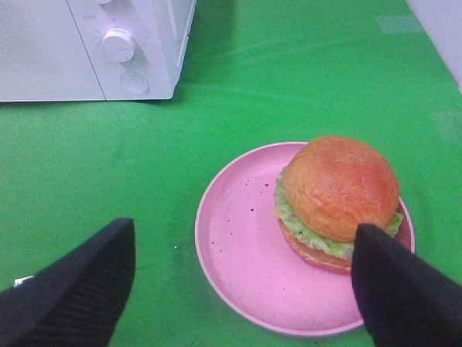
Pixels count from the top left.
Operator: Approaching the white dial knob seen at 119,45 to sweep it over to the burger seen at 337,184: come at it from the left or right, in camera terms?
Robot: Left.
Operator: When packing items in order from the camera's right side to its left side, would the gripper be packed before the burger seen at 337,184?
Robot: No.
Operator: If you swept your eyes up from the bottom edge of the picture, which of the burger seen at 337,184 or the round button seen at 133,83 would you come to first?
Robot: The burger.
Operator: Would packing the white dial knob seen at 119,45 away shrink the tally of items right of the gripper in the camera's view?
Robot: No.
